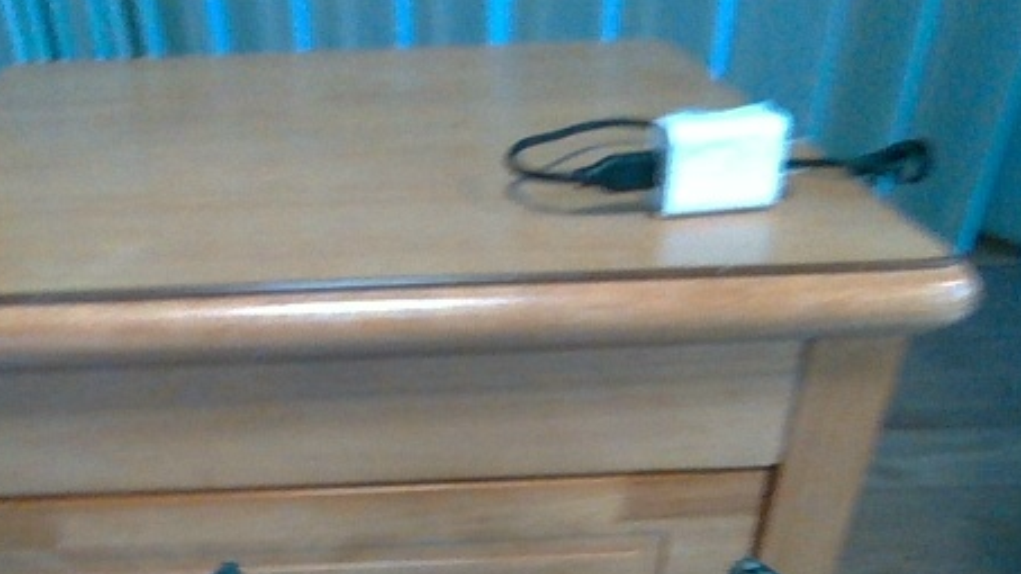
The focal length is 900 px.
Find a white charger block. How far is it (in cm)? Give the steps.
Location: (723, 154)
Endpoints: (722, 111), (729, 210)
Span in the image = √((729 - 722)² + (210 - 111)²) = 99 px
Real span ≈ 3.8 cm
Distance = focal length × real span / span in the image = 900 × 3.8 / 99 = 34.5 cm
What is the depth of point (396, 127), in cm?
47.5
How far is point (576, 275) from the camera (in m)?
0.31
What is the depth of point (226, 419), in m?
0.34
